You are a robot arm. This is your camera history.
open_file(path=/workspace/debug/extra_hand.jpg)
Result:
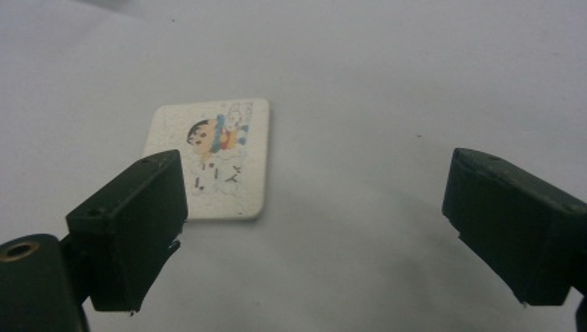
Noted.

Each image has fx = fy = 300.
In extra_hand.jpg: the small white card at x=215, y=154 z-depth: 13 centimeters.
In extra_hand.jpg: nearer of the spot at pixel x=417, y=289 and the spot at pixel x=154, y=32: The spot at pixel x=417, y=289.
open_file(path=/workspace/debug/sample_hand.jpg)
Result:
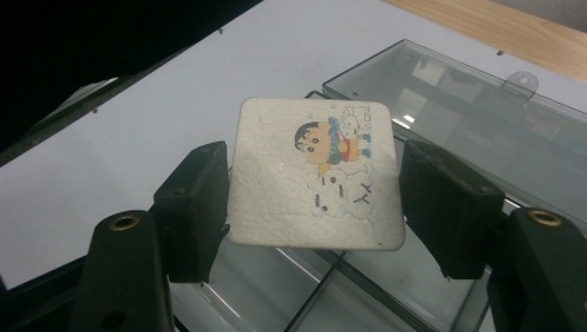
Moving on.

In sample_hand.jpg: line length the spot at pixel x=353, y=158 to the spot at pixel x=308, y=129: 2 centimeters.
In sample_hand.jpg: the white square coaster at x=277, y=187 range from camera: 9 centimeters.
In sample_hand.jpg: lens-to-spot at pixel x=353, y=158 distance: 10 centimeters.
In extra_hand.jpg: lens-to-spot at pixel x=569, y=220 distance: 6 centimeters.
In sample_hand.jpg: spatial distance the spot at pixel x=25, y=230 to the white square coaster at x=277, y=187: 18 centimeters.
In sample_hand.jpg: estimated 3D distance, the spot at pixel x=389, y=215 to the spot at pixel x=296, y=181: 3 centimeters.
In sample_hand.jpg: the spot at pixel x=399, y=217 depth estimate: 9 centimeters.
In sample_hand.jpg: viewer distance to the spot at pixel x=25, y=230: 18 centimeters.
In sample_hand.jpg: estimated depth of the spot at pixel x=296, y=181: 9 centimeters.
